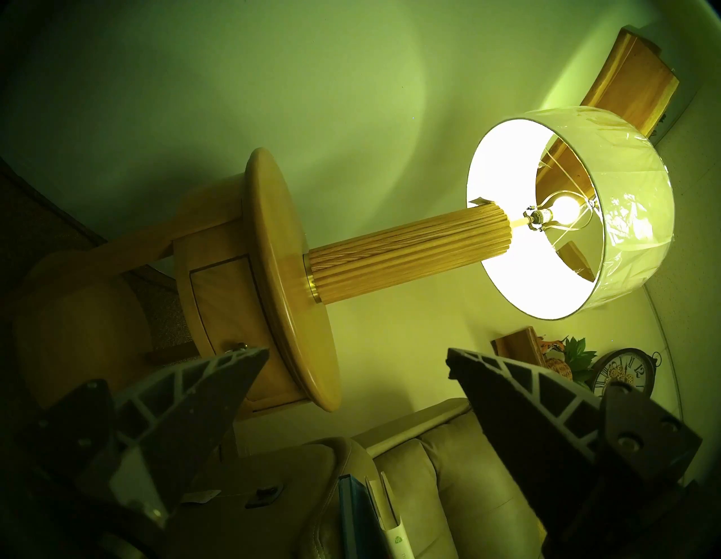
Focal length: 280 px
Q: Hey, which is nearer the camera, the surface at x=216, y=526 or the surface at x=300, y=168? Reply in plain English.
A: The surface at x=216, y=526 is nearer.
Q: Hey, which is nearer the camera, the surface at x=450, y=281 or the surface at x=135, y=422? Reply in plain English.
A: The surface at x=135, y=422 is nearer.
Q: Hey, which is nearer the camera, the surface at x=307, y=82 or the surface at x=344, y=442? Reply in plain English.
A: The surface at x=307, y=82 is nearer.
Q: Along the viewing direction, how far away is the surface at x=348, y=60? Roughly is fine. Reply in plain English.
A: The depth is 501 millimeters.
